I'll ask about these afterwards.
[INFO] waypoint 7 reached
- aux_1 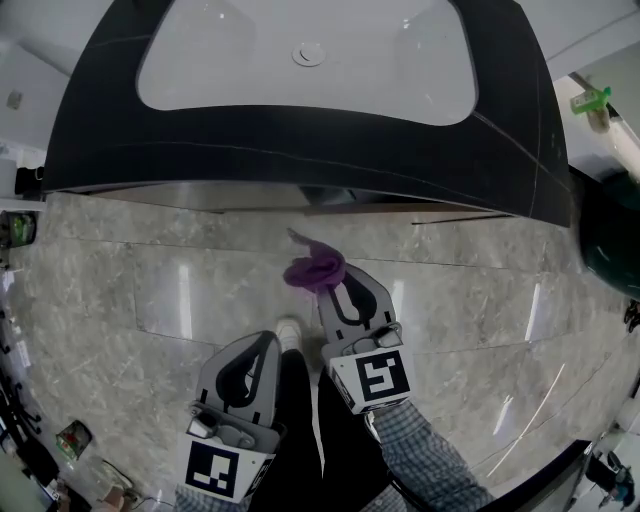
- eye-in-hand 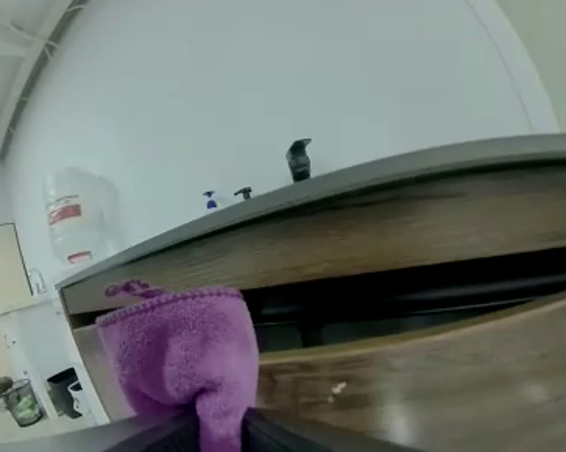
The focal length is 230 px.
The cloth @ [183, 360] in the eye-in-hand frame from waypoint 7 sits 74 millimeters from the camera.
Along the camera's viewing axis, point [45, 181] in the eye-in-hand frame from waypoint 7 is 825 millimeters out.
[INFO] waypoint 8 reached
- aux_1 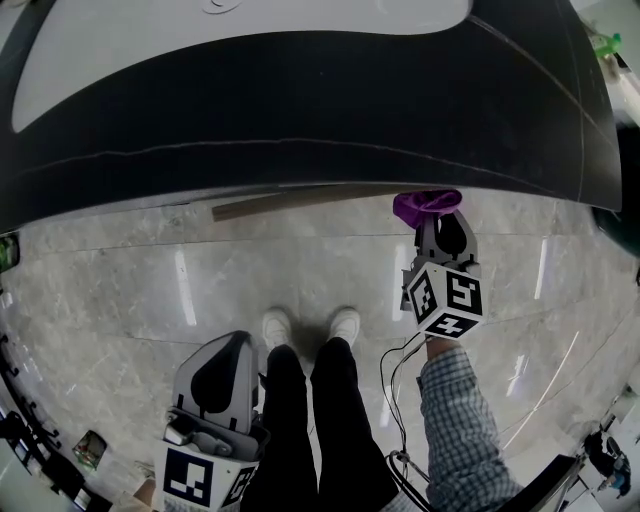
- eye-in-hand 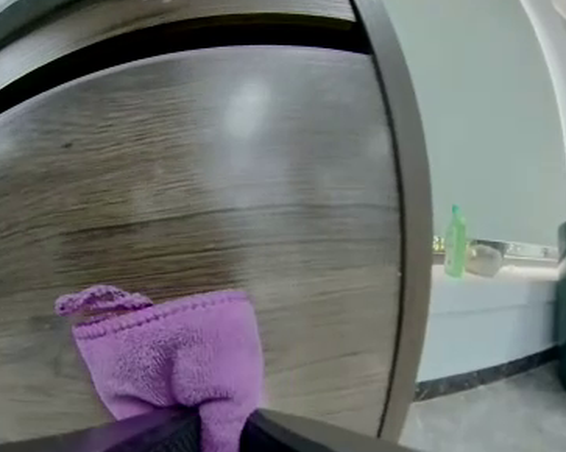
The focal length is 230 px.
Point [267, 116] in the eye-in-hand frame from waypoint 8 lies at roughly 106 millimeters from the camera.
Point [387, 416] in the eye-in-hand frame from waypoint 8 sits 121 millimeters from the camera.
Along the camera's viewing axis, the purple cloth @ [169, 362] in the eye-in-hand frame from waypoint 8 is 77 millimeters out.
